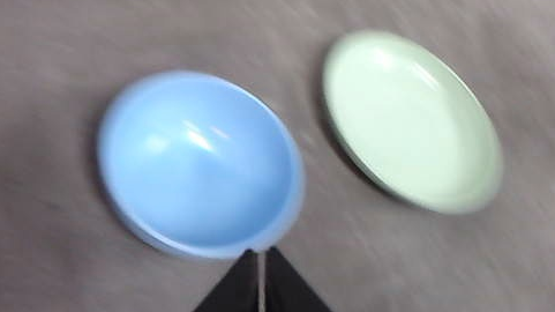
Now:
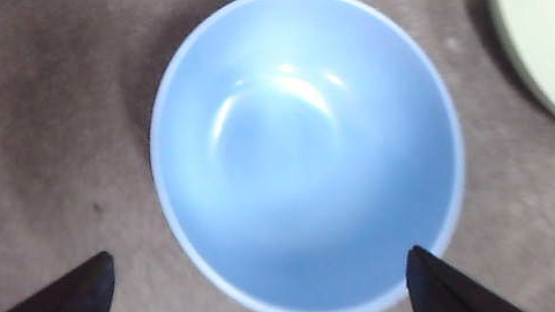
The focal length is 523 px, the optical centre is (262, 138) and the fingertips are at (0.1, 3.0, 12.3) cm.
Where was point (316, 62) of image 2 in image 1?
[210, 123]
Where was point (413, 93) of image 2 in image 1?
[270, 147]
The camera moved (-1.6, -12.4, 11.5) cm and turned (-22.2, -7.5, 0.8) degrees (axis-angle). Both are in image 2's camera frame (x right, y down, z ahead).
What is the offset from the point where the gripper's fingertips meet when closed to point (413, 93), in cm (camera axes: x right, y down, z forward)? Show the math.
Match in image 1: (270, 147)
Lens distortion: small
Corrected for the turn = (270, 147) rotated by (22.2, 7.5, -0.8) degrees = (342, -67)
Disparity in y = -67 - 93 = -160 px
Pixels from centre = -67 - 138 = -205 px
Depth = (focal length · move down - pixels from centre · move ahead) / disparity = (523 · (-12.4) - (-205) · 11.5) / (-160) = (-6485.2 - (-2357.5)) / (-160) = -4127.7 / (-160) = 25.8 cm
Right of the camera = (x - centre x) · depth / focal length = (413 - 262) · 25.8 / 523 = 7.4 cm
Down from the camera = (y - centre y) · depth / focal length = (93 - 138) · 25.8 / 523 = -2.2 cm
From the fingertips = (right, down, depth) - fingertips = (7.4, -2.2, 25.8) - (0.1, 3.0, 12.3) = (7.3, -5.2, 13.5) cm
Would closing now pinch that exact spot? no
